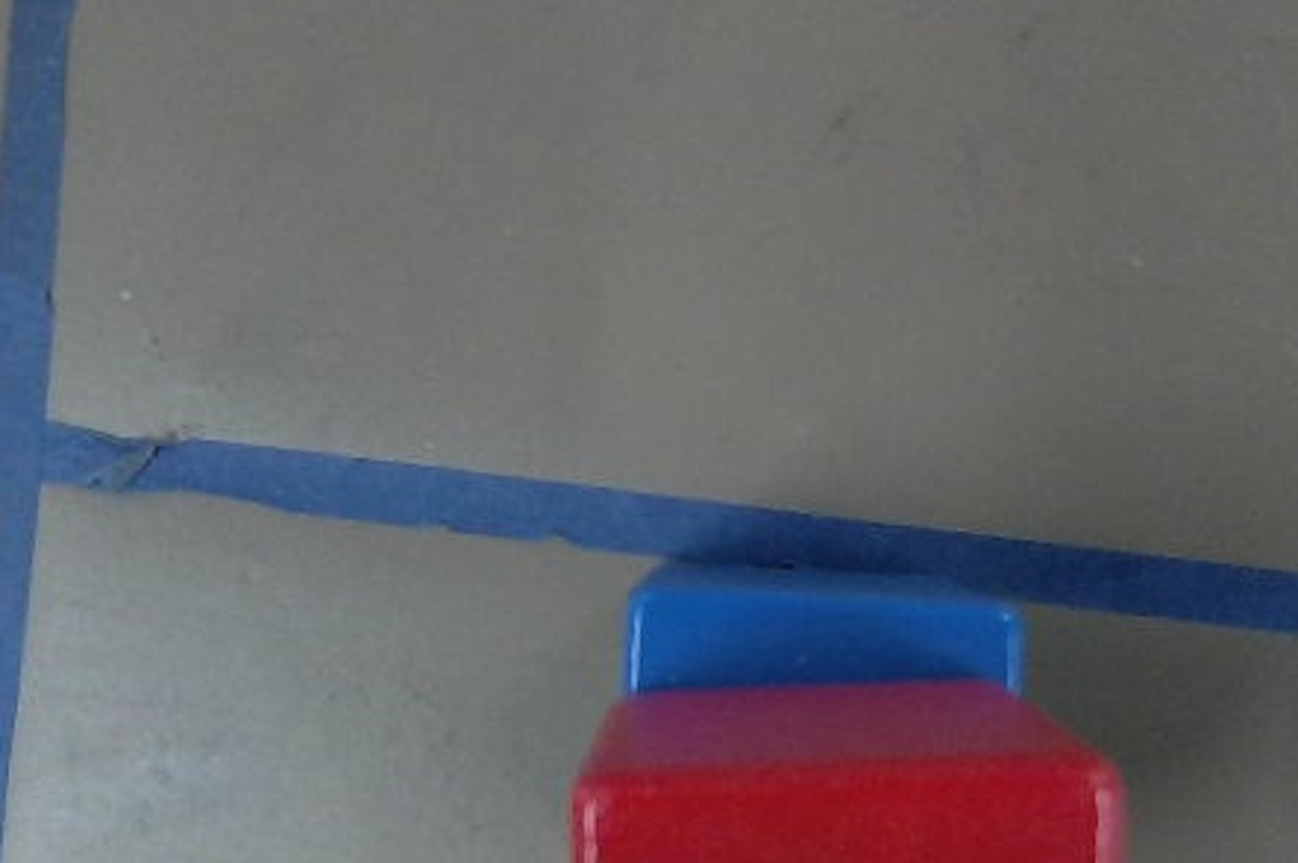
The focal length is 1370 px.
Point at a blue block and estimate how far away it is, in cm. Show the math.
Pixel: (712, 629)
Opposite edges: (629, 629), (1020, 629)
Size in pixels = 1020 - 629 = 391 px
True size ≈ 4.9 cm
Distance from the camera = focal length · true size / size in pixels = 1370 · 4.9 / 391 = 17.2 cm
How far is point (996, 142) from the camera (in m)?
0.214
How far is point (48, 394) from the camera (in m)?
0.215
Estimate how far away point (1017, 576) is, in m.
0.219
